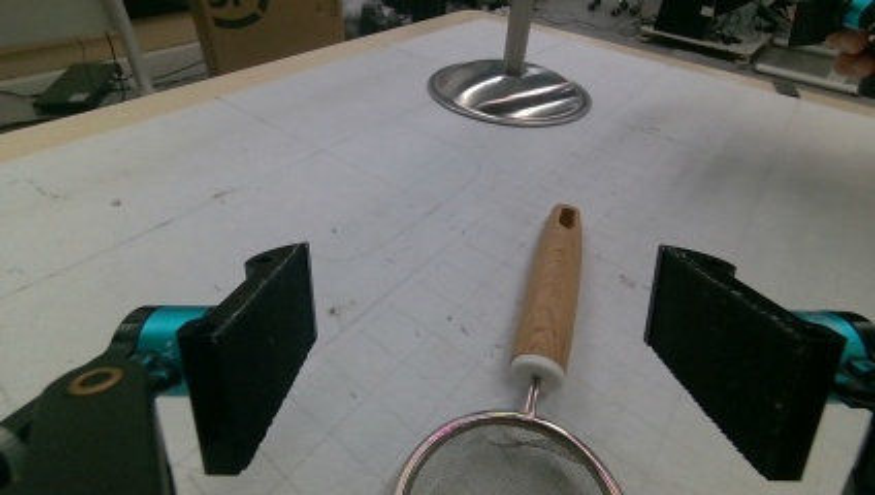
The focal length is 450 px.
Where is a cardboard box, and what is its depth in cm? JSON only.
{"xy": [252, 31], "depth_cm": 162.2}
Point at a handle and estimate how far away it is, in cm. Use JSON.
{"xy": [541, 347], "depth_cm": 17.0}
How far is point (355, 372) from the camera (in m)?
0.180
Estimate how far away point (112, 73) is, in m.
1.851
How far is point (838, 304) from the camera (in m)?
0.227
